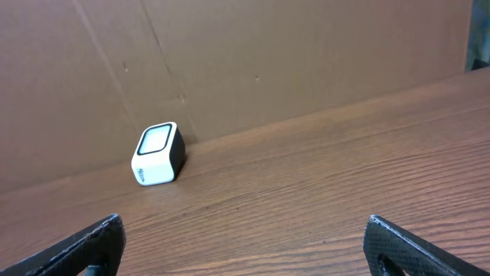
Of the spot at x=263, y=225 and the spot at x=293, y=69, the spot at x=293, y=69 is higher.
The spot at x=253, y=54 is 17.3 cm above the table.
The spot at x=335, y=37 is 15.8 cm above the table.
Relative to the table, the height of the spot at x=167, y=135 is 7.9 cm.
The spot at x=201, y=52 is 21.0 cm above the table.
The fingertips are 18.5 cm off the table.
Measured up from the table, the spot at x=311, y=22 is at 20.4 cm.
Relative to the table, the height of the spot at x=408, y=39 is 10.9 cm.
